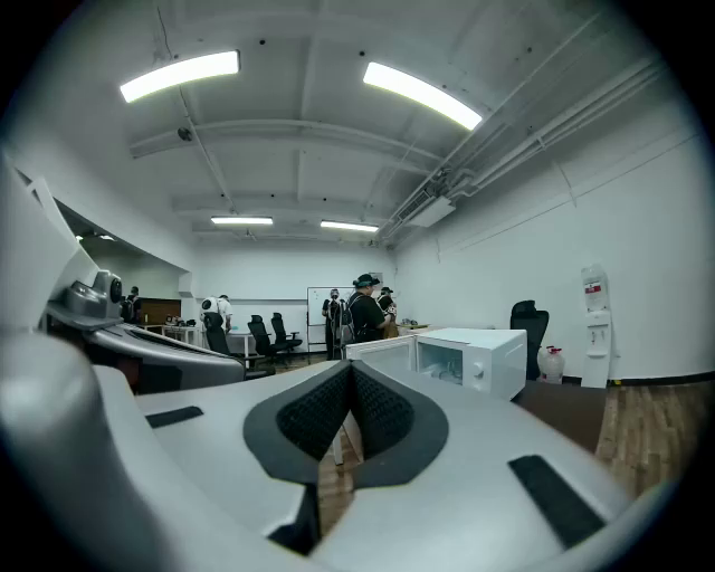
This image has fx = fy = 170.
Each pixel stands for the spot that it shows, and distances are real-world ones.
I want to know how far pixel column 464, row 285 is from pixel column 313, row 315.
328 cm
How much depth separates pixel column 441, row 159 from pixel column 298, row 255?
217 cm
Check whether the distance from the camera to pixel column 246, row 283 is below 500 cm.
yes
